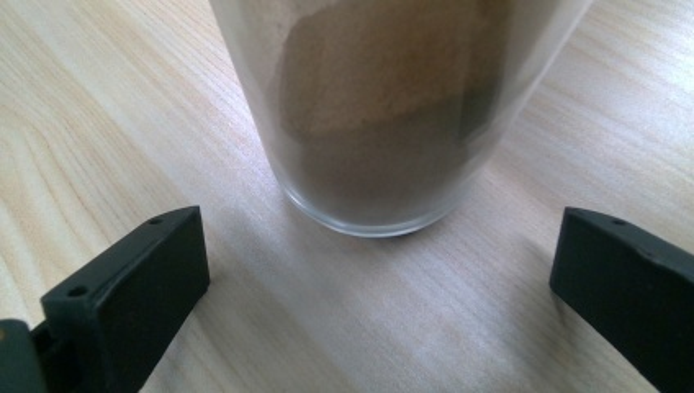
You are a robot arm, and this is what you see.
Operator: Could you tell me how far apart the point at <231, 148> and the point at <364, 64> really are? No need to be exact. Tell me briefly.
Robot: Somewhere around 4 inches.
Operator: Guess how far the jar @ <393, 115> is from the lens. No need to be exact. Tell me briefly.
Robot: Maybe 3 inches.
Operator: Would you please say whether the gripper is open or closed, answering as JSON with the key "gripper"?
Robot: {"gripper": "open"}
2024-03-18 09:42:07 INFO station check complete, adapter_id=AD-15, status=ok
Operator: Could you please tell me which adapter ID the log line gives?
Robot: AD-15
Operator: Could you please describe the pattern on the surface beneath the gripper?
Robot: The surface has a pale, streaky wood-grain pattern.
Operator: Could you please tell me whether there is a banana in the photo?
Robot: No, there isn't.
